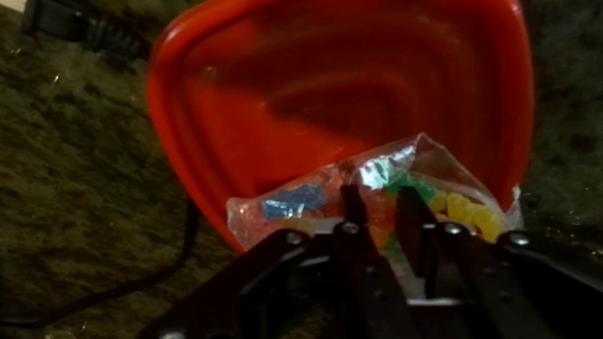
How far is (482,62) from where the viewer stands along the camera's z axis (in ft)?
0.490

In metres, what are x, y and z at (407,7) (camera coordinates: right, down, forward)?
(0.038, -0.058, 0.142)

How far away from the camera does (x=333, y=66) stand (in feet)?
0.530

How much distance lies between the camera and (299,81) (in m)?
0.166

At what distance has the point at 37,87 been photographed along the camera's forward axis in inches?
7.23

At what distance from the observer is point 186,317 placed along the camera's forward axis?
0.289ft

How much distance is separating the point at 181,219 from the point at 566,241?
0.720 ft

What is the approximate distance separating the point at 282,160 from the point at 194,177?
0.139 ft

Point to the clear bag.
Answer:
(378, 174)

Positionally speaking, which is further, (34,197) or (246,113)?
(34,197)

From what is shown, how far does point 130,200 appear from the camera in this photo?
0.227m

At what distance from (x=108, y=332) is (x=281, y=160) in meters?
0.254

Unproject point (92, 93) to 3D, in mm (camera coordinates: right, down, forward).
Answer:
(-96, -35, 183)

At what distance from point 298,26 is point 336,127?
0.049 m

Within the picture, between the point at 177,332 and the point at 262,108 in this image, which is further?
the point at 262,108

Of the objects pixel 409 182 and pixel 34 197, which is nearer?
pixel 409 182

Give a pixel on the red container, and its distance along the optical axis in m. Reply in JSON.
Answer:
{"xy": [343, 78], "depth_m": 0.164}

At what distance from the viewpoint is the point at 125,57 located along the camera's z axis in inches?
6.70

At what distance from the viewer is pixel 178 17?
14.7cm
